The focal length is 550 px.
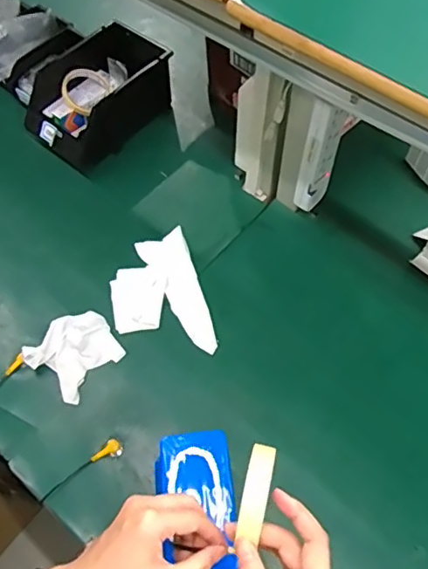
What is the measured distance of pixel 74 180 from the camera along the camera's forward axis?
1.00m

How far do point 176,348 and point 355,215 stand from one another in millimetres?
395

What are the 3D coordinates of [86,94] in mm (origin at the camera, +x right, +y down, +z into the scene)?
(-251, -372, 1074)

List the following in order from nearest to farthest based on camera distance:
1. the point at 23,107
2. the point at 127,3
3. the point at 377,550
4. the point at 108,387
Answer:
the point at 377,550, the point at 108,387, the point at 23,107, the point at 127,3

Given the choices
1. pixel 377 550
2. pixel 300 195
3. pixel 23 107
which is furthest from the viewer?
pixel 23 107

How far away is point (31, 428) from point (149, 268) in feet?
0.98

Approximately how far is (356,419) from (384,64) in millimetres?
476

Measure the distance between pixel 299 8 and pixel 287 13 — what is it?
0.041 feet

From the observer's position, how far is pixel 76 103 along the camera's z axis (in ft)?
3.43

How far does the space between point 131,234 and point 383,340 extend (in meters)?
0.44

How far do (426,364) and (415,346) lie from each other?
3.0 centimetres

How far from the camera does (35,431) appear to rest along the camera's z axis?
764mm

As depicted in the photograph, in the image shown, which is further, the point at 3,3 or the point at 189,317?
the point at 3,3

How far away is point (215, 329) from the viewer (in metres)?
0.83

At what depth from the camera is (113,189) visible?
99.5cm

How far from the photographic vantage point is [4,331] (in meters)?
0.86

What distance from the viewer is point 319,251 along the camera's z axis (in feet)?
2.99

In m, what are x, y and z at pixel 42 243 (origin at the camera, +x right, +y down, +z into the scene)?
(-0.294, -0.071, 0.937)

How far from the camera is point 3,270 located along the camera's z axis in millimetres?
918

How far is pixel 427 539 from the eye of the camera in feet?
2.30

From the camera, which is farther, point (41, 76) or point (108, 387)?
point (41, 76)

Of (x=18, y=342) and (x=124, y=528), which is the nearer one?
(x=124, y=528)

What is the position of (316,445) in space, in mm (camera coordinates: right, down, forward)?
(144, 226, 775)
